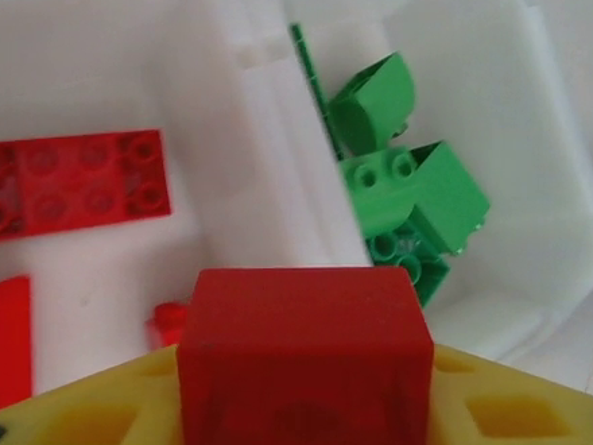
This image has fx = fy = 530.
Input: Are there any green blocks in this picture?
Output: Yes, there are several green blocks in a white container.
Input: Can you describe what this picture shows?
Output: A gripper with yellow fingers holds a red block above white containers, with red pieces on the left and green toy bricks on the right.
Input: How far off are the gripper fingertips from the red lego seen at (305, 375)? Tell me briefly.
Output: approx 2.8cm
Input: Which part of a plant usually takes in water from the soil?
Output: The roots
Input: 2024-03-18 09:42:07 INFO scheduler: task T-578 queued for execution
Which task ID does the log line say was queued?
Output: T-578
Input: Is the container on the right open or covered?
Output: Open
